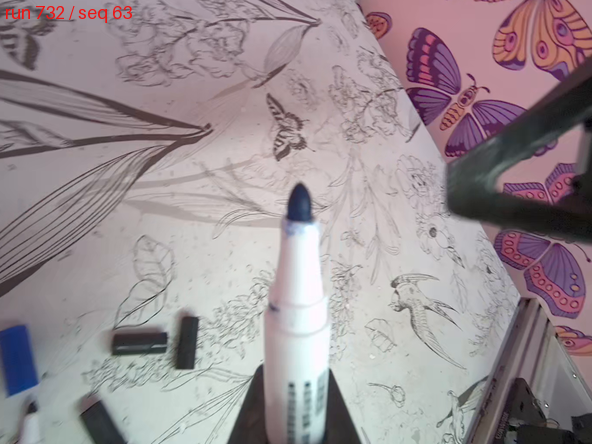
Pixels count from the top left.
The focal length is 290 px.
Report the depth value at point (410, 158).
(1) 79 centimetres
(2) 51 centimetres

(2) 51 centimetres

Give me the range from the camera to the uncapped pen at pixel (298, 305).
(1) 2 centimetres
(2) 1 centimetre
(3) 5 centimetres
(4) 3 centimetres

(3) 5 centimetres

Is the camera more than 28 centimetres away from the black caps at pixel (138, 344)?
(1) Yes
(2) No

(2) No

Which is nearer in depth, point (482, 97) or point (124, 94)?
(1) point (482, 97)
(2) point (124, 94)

(2) point (124, 94)

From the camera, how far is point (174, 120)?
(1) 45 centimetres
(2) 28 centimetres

(2) 28 centimetres

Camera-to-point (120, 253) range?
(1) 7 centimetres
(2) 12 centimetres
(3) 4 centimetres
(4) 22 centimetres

(4) 22 centimetres

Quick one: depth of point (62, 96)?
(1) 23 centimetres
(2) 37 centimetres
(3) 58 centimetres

(1) 23 centimetres

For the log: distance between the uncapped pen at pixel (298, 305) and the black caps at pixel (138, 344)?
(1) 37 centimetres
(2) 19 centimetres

(2) 19 centimetres

